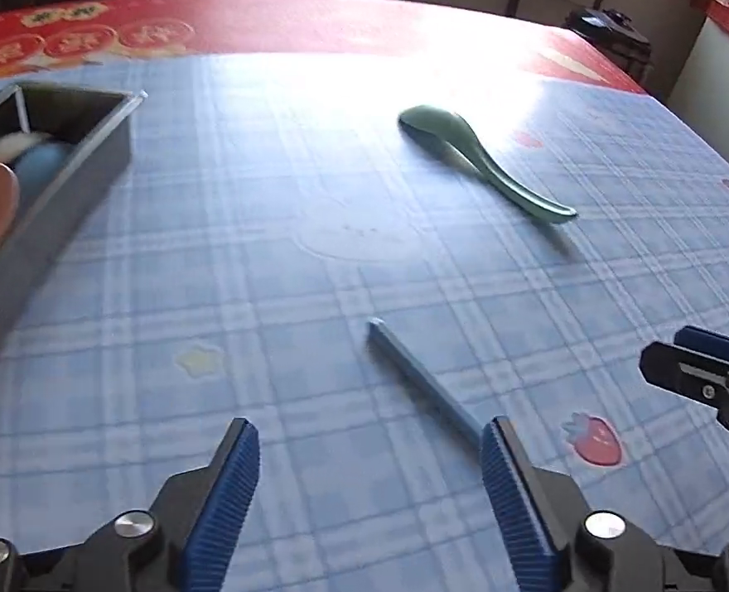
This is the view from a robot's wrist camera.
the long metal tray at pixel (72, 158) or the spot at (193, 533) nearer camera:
the spot at (193, 533)
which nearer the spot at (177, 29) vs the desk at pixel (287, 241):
the desk at pixel (287, 241)
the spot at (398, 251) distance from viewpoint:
25.0cm
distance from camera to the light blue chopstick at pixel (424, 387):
19.6cm
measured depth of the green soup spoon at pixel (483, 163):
31.2cm
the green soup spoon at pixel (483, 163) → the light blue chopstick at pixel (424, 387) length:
17.5cm
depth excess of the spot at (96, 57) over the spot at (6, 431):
20.0cm
